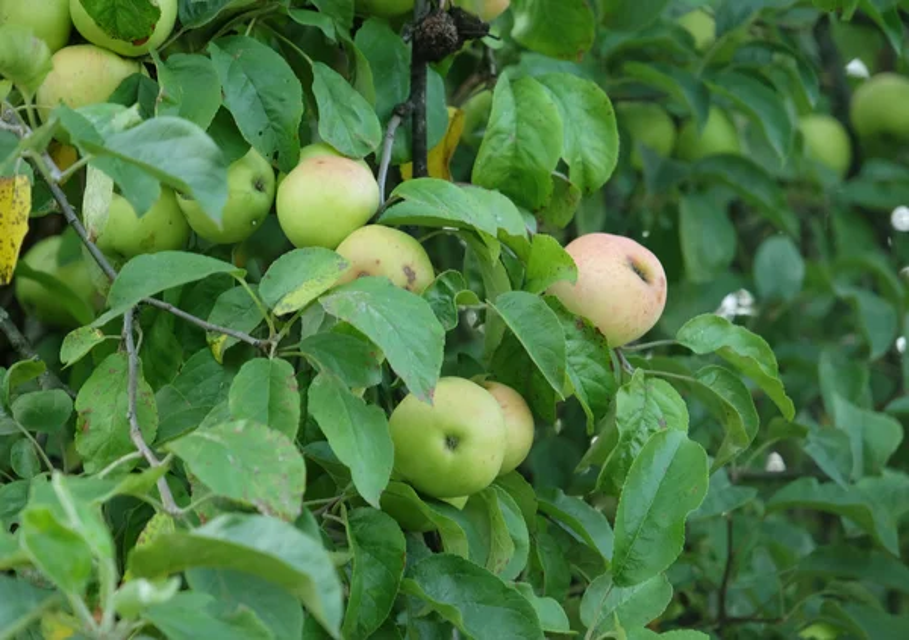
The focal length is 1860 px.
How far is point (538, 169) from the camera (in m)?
1.20
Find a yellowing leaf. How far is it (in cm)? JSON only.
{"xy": [441, 149], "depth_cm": 126.9}
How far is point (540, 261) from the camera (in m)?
1.11
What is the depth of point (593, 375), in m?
1.12
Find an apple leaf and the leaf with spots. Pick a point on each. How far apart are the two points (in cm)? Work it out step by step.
Apple leaf: at (656, 505), depth: about 104.2 cm
Leaf with spots: at (247, 466), depth: about 88.7 cm
Offset across the image: about 21.5 cm
Depth offset = 104.2 - 88.7 = 15.5 cm
Straight-line distance = sqrt(offset across the image^2 + depth offset^2) = sqrt(21.5^2 + 15.5^2) = 26.5 cm
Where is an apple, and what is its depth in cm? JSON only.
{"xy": [449, 439], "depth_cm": 106.0}
